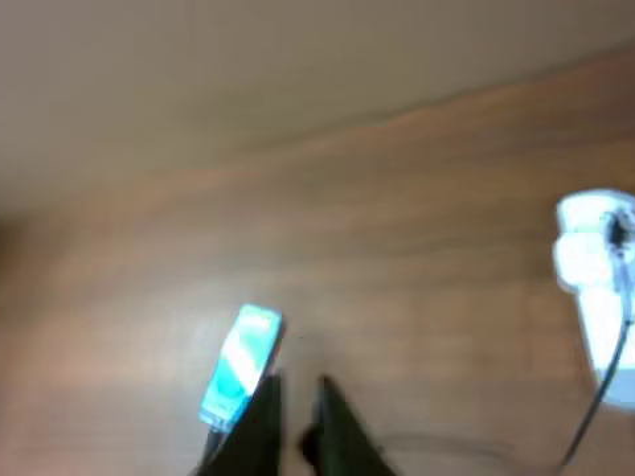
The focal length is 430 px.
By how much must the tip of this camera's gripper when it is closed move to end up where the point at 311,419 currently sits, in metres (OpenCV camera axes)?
(-0.003, 0.169, 0.385)

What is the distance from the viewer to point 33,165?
2.616 feet

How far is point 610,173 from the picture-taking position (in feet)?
1.573

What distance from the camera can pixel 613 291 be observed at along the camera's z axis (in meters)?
0.397

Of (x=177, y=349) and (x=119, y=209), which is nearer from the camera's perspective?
(x=177, y=349)

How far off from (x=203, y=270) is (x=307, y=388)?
25.8 cm

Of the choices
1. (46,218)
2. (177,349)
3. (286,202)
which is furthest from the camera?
(46,218)

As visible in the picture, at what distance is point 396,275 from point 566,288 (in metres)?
0.177

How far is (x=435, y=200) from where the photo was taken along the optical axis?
550mm

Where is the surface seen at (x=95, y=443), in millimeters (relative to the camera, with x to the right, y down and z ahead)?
(-308, 286, 580)

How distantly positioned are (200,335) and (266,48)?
0.400 metres

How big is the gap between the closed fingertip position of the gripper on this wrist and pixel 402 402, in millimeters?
393

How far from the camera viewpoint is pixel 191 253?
2.247 feet

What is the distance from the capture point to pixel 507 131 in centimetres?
55.6

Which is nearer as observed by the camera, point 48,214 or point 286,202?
point 286,202

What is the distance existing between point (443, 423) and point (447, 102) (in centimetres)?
42.7

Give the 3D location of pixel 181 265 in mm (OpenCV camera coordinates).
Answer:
(-218, 43, 680)

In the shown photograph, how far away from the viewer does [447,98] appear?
0.620 metres

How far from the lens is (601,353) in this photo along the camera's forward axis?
38.7 cm

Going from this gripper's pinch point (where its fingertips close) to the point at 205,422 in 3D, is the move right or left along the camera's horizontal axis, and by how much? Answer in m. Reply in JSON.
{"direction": "left", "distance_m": 0.136}

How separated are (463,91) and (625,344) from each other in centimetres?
38.2

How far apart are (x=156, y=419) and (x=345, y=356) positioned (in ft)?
0.901

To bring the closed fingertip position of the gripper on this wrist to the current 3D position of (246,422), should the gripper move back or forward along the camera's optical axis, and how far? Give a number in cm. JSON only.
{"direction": "back", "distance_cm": 2.6}

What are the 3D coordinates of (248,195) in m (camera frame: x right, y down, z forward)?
(-0.113, -0.070, 0.694)

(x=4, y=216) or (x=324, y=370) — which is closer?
(x=324, y=370)

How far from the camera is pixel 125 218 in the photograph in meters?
0.801

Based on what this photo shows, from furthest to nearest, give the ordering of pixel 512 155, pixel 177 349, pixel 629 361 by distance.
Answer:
pixel 177 349 > pixel 512 155 > pixel 629 361
